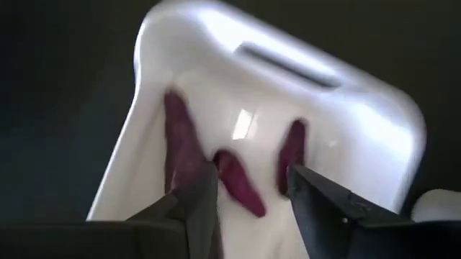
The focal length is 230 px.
the basket located at [346, 122] offset from gripper (L/R)	right by 80 mm
forward gap from fingertips along the gripper's pointing direction to the basket located at [346, 122]	81 mm
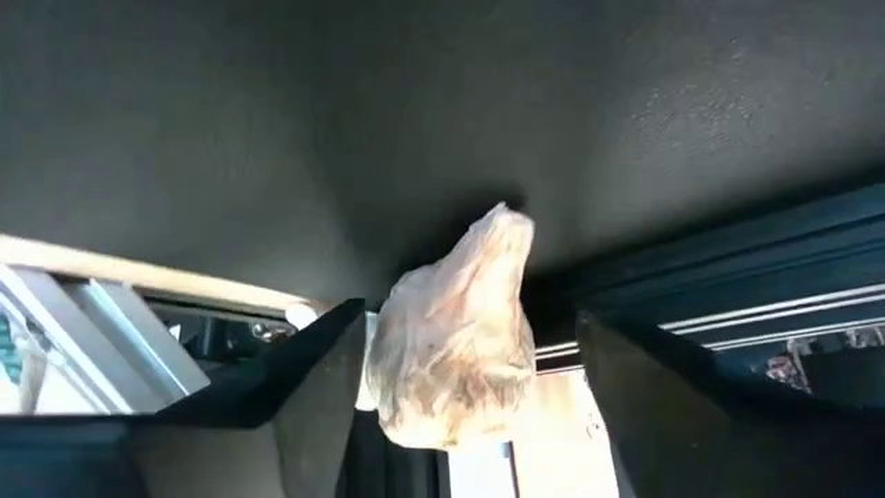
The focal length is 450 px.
the garlic bulb located at [457, 339] offset from gripper (L/R)	left by 7 mm
